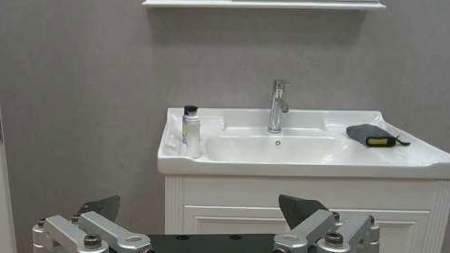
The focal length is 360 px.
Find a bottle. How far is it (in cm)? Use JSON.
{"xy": [192, 124], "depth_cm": 101.3}
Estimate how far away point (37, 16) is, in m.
1.307
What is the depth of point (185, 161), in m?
0.934
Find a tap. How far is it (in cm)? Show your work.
Pixel: (279, 106)
Edges: (276, 133), (283, 80)
Span in the image = sqrt((283 - 276)^2 + (133 - 80)^2) = 53 px
Physical span: about 19.6 cm
Depth = focal length * physical span / span in the image = 360 * 19.6 / 53 = 133.1 cm
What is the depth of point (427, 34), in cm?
129.2
